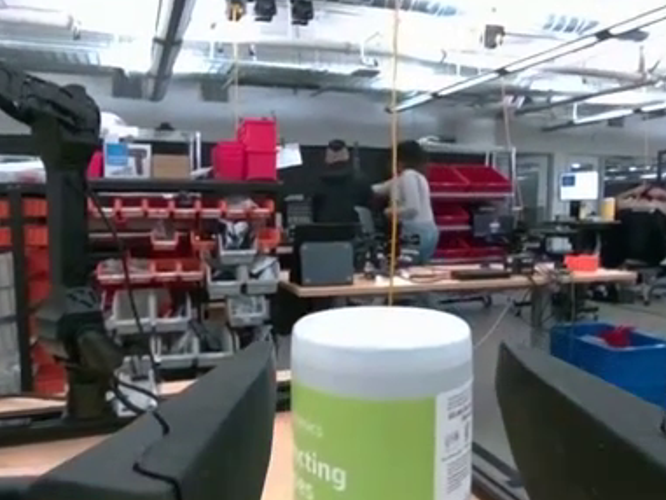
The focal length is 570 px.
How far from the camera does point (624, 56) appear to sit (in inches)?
203.75

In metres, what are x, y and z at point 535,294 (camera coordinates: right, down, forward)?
(1.068, 0.237, 2.980)

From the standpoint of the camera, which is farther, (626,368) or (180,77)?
(180,77)

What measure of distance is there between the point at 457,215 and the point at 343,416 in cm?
472.9

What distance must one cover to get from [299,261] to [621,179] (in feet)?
13.91

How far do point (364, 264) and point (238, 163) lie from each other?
29.85 inches

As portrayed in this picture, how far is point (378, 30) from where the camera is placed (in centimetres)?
490.2

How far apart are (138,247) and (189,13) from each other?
1865 millimetres

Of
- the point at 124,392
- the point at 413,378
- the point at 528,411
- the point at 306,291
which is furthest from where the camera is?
the point at 306,291

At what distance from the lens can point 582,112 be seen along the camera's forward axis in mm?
5426

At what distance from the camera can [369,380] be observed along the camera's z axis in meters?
0.29

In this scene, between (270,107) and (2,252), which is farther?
(270,107)

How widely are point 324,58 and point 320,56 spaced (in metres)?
0.03

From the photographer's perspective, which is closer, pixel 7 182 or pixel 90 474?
pixel 90 474

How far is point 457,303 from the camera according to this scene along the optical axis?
4484mm

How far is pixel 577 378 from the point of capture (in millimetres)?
85

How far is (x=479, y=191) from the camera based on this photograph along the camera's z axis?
4961mm

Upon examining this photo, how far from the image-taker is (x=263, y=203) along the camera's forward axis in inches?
92.68

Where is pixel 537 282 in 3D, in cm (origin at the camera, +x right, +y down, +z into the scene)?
(95.1, 15.2, 263.4)

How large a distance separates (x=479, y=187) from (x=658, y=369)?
246.5cm

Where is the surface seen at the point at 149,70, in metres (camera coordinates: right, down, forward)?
(-1.496, -1.456, 4.628)

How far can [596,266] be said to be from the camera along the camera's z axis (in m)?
2.92

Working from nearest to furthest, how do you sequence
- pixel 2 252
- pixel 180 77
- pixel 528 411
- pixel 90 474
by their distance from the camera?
1. pixel 90 474
2. pixel 528 411
3. pixel 2 252
4. pixel 180 77
